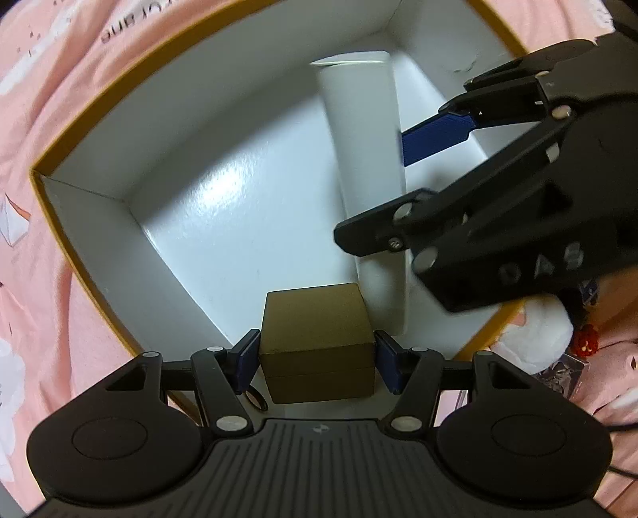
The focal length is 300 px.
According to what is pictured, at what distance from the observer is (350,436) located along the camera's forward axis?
5.7cm

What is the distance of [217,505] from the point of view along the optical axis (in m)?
0.036

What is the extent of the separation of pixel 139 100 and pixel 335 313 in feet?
0.498

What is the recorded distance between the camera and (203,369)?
8.4 centimetres

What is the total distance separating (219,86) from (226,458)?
0.194 meters

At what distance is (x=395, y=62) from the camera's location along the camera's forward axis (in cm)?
19.6

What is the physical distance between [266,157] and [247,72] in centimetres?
6.3

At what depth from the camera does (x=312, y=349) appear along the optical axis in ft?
0.411

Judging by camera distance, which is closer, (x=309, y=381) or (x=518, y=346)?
(x=309, y=381)

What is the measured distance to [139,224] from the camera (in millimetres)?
201

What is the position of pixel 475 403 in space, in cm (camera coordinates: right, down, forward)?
(3.9, 3.4, 6.2)

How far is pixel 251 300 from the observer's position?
20.6 centimetres

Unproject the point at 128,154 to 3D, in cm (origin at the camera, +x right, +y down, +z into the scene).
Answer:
(-11.8, -6.9, 14.6)

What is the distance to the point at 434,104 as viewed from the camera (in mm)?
197

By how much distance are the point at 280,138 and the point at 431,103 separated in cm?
12.1

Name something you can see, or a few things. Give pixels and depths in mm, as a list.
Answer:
- small gold box [316,339]: 130 mm

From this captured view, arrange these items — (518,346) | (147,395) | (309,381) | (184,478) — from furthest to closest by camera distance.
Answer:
(518,346), (309,381), (147,395), (184,478)

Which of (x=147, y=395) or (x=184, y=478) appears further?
(x=147, y=395)
